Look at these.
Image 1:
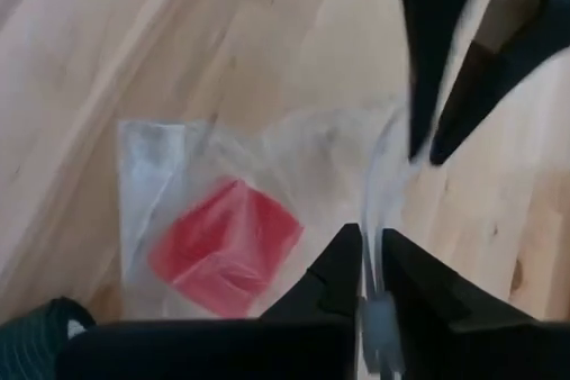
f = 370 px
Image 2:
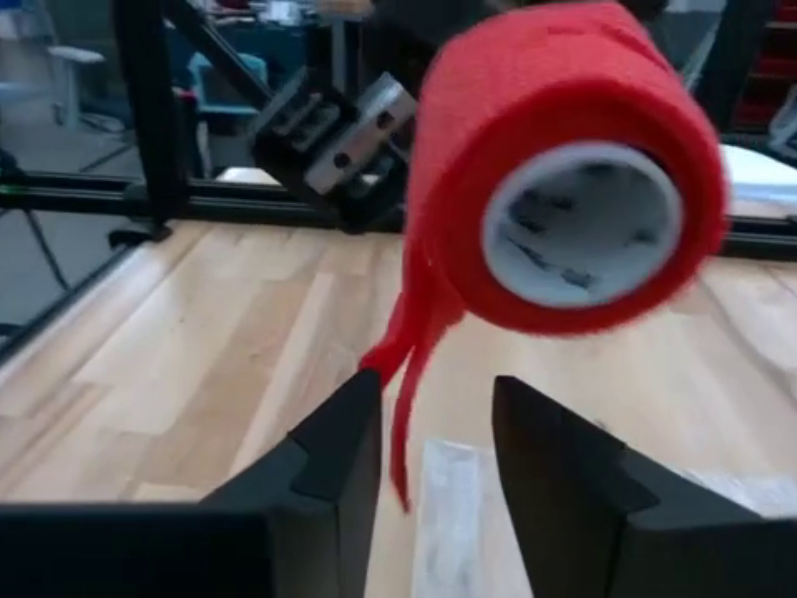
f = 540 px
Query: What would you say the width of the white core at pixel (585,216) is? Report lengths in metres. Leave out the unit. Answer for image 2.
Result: 0.030
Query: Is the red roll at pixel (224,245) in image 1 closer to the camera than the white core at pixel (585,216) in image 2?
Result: No
